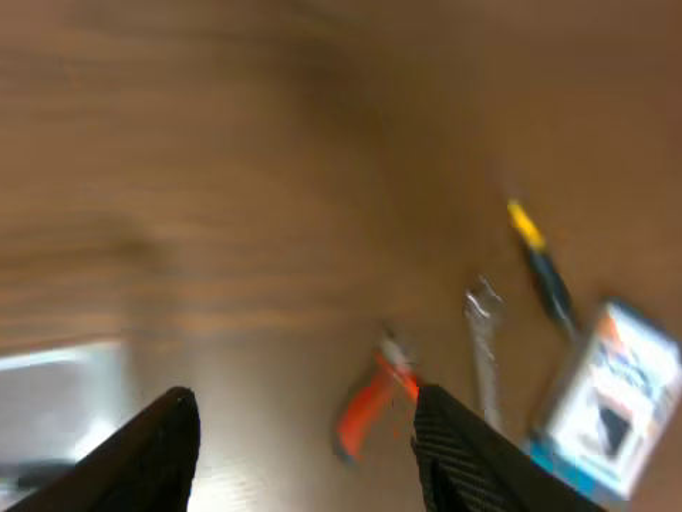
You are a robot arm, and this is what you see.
1. Operator question: is the yellow-and-black screwdriver on the right of the gripper? Write 1 for yes and 0 for no.
1
2. If the end effector travels 45 centimetres straight along where it's pointed, does it stop short of the yellow-and-black screwdriver? Write 1 for yes and 0 for no.
0
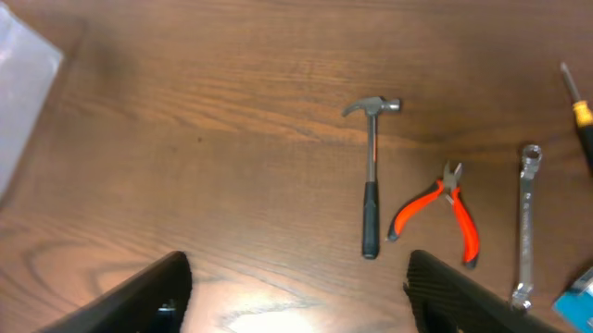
3. Operator question: is the yellow-and-black screwdriver on the right of the gripper? Write 1 for yes and 0 for no.
1
4. If the end effector travels 44 centimetres straight along where it's pointed, does it stop short of the silver wrench at (532,151)? Write 1 for yes and 0 for no.
0
